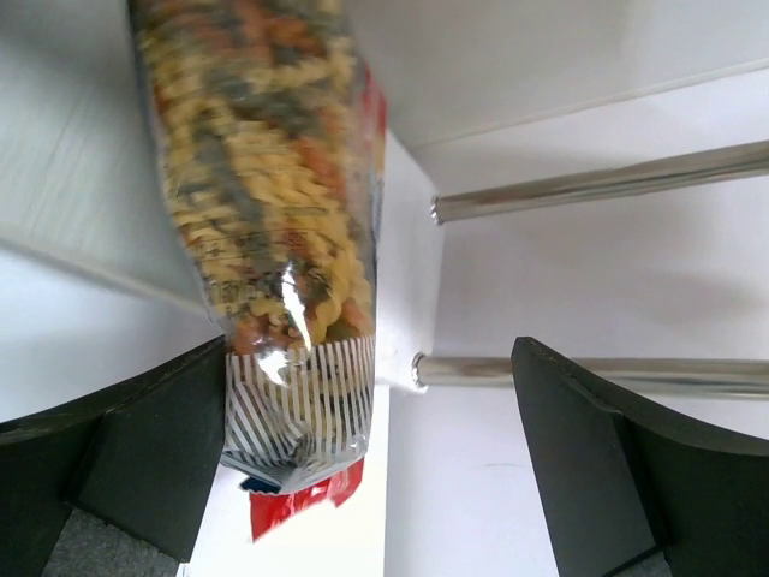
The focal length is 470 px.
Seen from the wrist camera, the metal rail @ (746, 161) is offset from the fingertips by 10.2 inches right.
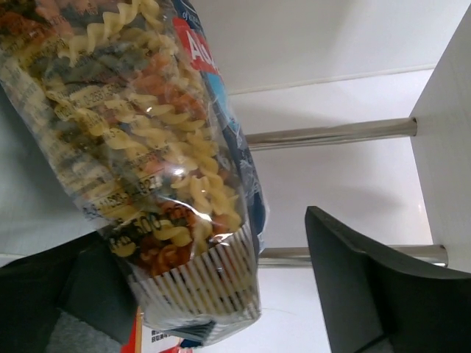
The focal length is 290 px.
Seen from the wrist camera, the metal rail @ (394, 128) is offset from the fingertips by 7.9 inches right.
